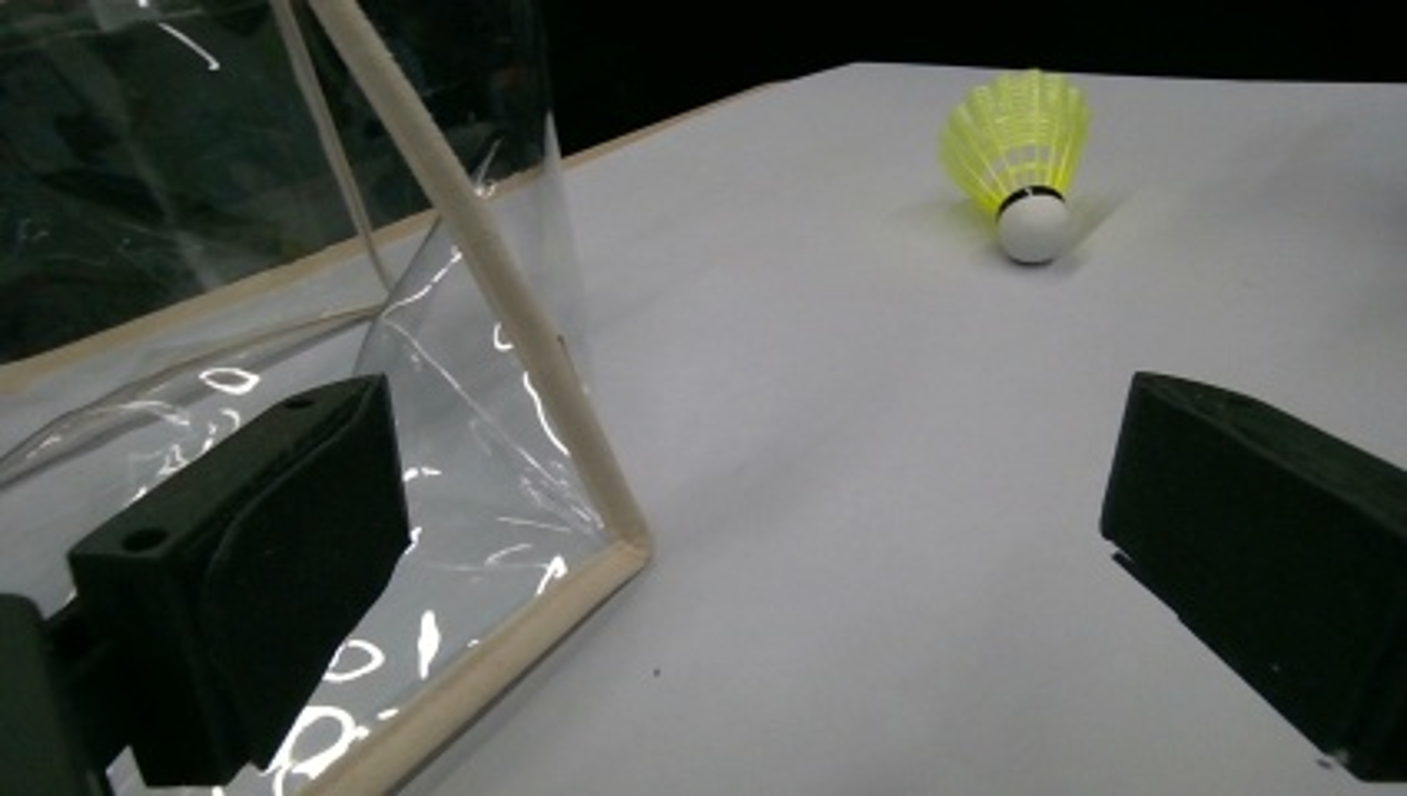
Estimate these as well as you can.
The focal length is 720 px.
> Quick one: is the shuttlecock under 3 inches wide?
Yes.
